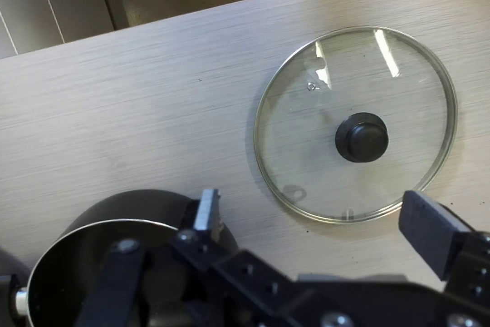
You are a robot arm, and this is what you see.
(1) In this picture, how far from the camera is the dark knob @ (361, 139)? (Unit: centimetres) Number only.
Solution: 38.8
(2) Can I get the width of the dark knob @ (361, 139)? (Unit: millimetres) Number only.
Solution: 60
